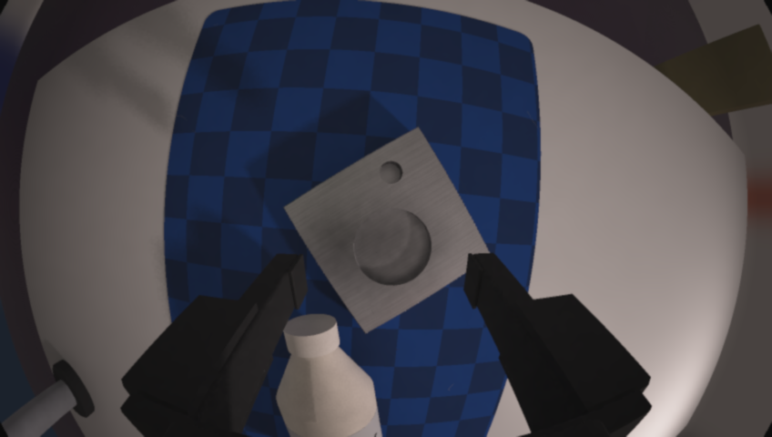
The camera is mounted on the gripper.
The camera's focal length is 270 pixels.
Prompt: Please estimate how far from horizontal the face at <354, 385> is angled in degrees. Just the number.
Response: 65

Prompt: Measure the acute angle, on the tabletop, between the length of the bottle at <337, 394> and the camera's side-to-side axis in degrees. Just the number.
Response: 85

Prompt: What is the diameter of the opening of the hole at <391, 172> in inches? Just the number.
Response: 0.5

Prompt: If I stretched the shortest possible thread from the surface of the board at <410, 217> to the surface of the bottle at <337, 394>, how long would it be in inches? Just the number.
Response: 0.4

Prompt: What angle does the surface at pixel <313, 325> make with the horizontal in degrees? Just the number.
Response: 90

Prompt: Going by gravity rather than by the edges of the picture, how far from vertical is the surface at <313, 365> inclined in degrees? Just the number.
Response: 60

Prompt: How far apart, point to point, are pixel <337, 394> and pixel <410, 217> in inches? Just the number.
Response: 4.2

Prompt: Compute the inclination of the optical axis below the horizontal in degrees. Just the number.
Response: 85

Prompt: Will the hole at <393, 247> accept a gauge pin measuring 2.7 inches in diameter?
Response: no

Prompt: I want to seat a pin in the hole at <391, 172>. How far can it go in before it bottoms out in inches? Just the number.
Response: 0.4

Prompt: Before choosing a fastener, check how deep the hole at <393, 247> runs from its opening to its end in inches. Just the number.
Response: 0.3

